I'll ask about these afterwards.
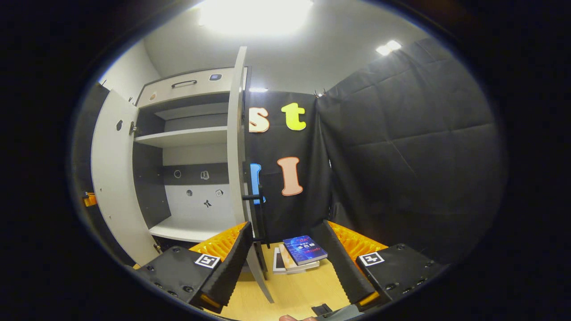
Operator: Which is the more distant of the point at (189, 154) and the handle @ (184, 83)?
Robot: the point at (189, 154)
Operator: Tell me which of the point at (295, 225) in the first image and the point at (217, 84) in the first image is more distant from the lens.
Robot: the point at (295, 225) in the first image
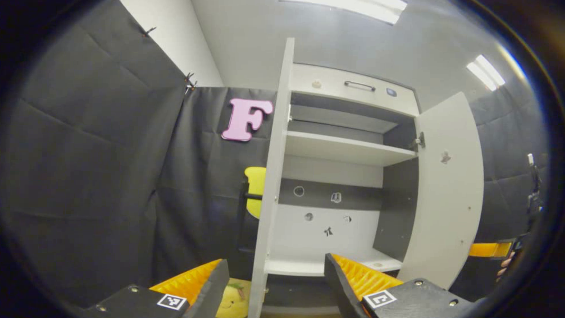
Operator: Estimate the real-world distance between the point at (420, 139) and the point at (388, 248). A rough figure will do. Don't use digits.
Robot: fifty-one centimetres
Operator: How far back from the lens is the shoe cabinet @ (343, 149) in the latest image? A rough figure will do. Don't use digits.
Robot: fifty-four centimetres
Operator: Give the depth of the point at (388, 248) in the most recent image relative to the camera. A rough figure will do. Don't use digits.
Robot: fifty-nine centimetres
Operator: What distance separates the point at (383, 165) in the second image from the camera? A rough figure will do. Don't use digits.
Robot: seventy-three centimetres
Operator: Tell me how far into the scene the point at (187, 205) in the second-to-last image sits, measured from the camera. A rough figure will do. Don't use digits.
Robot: sixty-two centimetres
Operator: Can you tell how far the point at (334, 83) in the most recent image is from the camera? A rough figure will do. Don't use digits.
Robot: fifty-three centimetres
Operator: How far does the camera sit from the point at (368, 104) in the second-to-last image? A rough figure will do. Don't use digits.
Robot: sixty-six centimetres
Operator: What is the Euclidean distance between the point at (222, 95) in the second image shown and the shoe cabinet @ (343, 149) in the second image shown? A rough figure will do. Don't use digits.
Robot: ninety-two centimetres
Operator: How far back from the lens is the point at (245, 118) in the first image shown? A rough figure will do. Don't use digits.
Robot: forty-one centimetres
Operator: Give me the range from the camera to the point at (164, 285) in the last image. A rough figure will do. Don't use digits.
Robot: seven centimetres
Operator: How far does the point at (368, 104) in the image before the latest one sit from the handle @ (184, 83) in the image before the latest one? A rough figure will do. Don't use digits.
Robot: ninety-two centimetres
